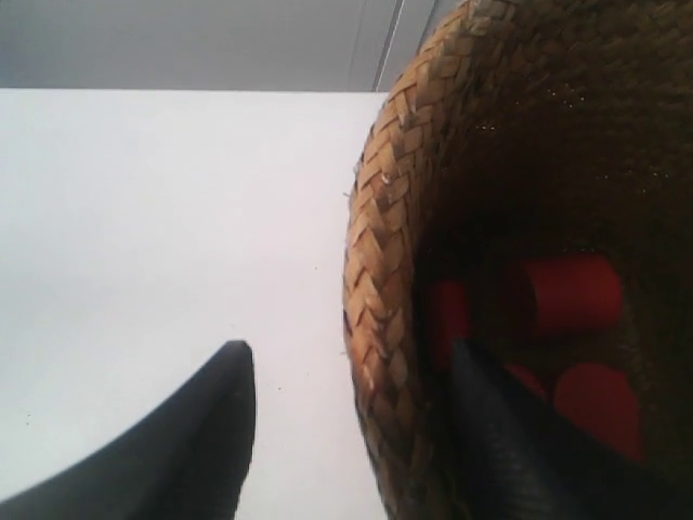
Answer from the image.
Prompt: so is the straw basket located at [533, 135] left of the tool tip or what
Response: No.

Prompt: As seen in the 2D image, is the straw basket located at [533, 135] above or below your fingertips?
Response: Above.

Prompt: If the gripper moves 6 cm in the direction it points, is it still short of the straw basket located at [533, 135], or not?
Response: Yes.

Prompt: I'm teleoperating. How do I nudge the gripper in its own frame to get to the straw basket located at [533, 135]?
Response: Right: 8.1 cm; up: 3.0 cm; forward: 13.6 cm.

